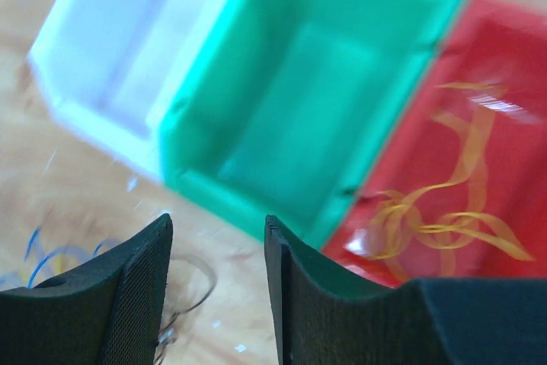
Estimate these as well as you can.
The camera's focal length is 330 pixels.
Operator: How far the fingers are from the green bin at 310,65? Roughly is fine. Don't use digits.
Robot: One hundred seventy-three millimetres
Operator: Is the red bin at 454,216 rightward of where the gripper currently is?
Robot: Yes
Operator: How far laterally do the gripper fingers have to travel to be aligned with the white bin at 115,49? Roughly is fine. Don't use digits.
Robot: Left ninety-nine millimetres
Operator: What forward distance along the approach axis separates the fingertips from the white bin at 115,49? Roughly is fine. Don't use digits.
Robot: One hundred ninety-five millimetres
